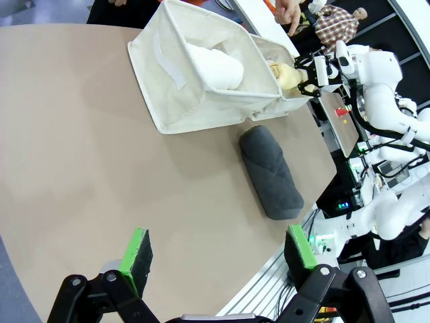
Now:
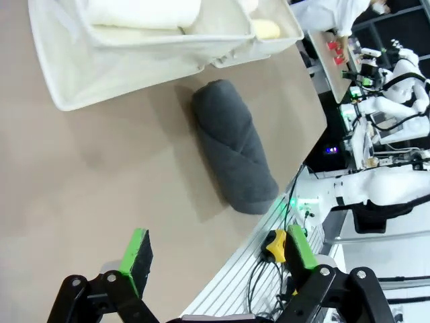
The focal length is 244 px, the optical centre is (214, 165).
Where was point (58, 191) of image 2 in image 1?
[159, 184]
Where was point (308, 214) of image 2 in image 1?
[325, 249]
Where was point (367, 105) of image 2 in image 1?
[373, 156]
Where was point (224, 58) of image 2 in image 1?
[258, 113]
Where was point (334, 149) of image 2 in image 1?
[346, 204]
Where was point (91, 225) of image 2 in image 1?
[179, 212]
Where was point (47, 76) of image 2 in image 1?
[150, 109]
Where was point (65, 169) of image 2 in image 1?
[163, 171]
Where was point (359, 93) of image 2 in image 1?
[366, 148]
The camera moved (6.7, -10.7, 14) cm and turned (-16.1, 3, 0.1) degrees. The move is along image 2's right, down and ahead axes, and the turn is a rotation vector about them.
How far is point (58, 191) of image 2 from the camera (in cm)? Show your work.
Match in image 1: (159, 184)
Lens distortion: too large to triangulate
Depth by eye ≈ 23.7 cm
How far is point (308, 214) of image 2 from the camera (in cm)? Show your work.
Match in image 1: (325, 249)
Lens distortion: too large to triangulate
Depth by eye ≈ 89.5 cm
